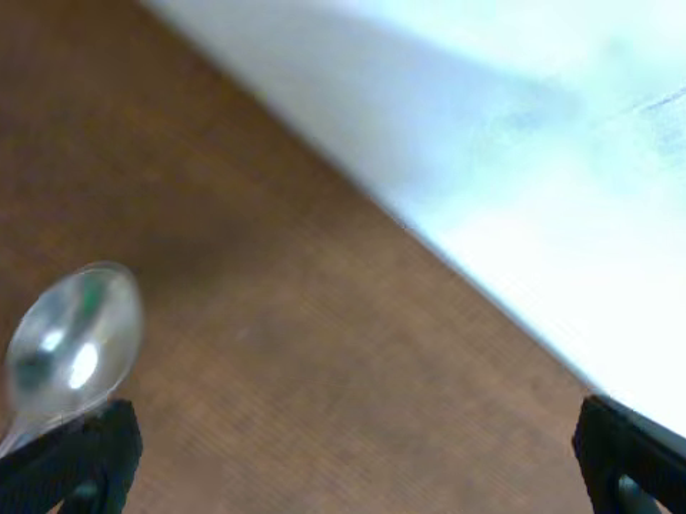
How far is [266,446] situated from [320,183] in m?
0.085

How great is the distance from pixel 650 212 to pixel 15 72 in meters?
0.173

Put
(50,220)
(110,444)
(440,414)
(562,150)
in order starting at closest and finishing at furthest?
(110,444), (562,150), (50,220), (440,414)

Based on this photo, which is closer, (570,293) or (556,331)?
(570,293)

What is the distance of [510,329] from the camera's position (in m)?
0.175

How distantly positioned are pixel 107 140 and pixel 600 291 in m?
0.154

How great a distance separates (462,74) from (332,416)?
0.104 metres

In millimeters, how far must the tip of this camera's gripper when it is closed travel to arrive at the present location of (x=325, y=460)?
53

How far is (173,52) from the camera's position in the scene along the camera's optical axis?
5.99 inches

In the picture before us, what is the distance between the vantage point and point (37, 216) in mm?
128

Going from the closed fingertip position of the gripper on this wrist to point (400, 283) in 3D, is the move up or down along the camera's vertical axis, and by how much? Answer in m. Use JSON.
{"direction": "up", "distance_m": 0.025}

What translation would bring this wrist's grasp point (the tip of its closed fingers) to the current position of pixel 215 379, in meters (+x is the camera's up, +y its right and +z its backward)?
(-0.001, -0.039, -0.039)

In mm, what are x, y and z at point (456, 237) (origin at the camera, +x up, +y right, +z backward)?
(7, 39, -159)

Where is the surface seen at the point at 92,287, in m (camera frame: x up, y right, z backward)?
(-0.008, -0.067, -0.126)

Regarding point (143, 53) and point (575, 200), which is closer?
point (575, 200)

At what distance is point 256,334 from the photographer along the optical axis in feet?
0.463

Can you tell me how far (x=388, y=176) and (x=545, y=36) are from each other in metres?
0.071

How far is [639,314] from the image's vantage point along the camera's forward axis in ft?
0.444

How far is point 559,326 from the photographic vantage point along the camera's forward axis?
16.5cm

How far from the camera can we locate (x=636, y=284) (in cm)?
12.7

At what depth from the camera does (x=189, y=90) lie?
15.1 cm

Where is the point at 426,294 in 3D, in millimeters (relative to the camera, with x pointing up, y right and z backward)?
(-14, 30, -165)

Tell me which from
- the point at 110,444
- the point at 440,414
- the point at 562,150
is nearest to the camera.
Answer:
the point at 110,444

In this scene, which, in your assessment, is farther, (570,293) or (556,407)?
(556,407)

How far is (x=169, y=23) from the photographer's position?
154 millimetres

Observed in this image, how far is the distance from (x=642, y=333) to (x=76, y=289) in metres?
0.166

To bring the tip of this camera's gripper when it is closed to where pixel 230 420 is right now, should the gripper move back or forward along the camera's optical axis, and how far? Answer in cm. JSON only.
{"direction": "forward", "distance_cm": 3.8}
